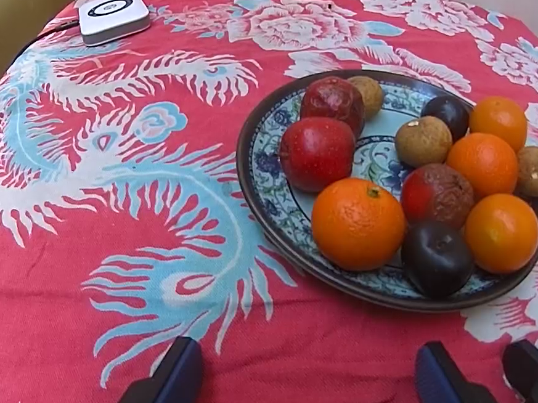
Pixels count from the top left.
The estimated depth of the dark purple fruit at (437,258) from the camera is 12.1 centimetres.
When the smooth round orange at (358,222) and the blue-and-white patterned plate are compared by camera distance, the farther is the blue-and-white patterned plate.
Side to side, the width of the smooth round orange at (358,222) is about 3.3 centimetres.
